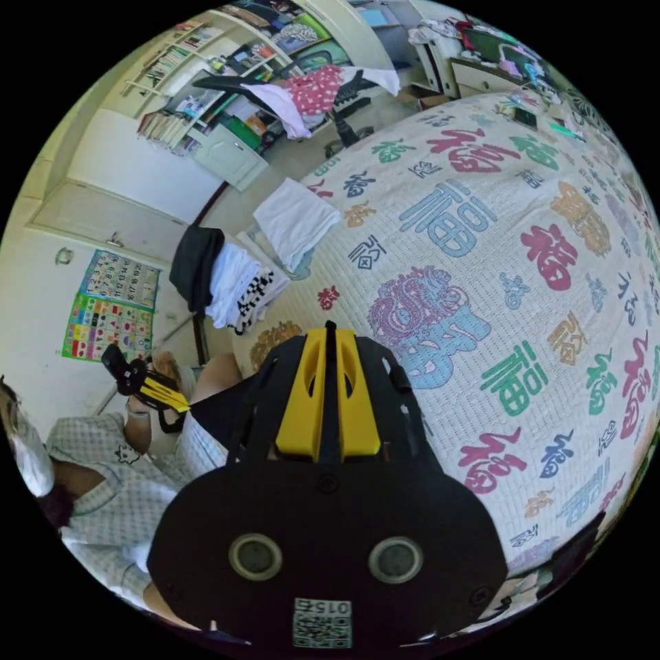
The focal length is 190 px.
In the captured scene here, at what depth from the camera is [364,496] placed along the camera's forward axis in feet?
0.136

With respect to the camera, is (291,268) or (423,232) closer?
(423,232)

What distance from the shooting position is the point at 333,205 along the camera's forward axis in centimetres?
38.6

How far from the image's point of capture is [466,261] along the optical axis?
0.252 metres

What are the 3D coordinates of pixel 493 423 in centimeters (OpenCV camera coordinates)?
(23.8, 12.8, 20.5)

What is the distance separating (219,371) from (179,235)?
8.128 ft

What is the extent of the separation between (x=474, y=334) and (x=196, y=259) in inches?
19.78

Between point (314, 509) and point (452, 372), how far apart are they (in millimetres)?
278

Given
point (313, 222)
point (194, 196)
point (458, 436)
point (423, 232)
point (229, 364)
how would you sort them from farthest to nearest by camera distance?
point (194, 196)
point (229, 364)
point (313, 222)
point (423, 232)
point (458, 436)

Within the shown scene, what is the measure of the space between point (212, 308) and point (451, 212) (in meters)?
0.509

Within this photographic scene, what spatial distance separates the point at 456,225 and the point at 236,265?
0.422m

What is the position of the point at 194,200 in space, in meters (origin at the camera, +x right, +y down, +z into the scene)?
(-1.753, -1.736, 1.744)

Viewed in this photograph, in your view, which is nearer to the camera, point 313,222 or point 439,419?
point 439,419

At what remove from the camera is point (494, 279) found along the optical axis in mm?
228

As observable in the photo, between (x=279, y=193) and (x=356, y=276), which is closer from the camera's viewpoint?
(x=356, y=276)

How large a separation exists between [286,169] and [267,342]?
1.690m

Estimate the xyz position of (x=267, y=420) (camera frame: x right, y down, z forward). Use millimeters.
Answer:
(-24, 32, 67)

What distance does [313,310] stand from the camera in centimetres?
38.0

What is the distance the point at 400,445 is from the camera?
59 mm

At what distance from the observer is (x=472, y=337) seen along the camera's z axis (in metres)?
0.240

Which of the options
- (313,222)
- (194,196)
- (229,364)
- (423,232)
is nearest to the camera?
(423,232)

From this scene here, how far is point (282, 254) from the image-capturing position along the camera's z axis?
0.410 meters

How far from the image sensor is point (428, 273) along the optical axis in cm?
28.0
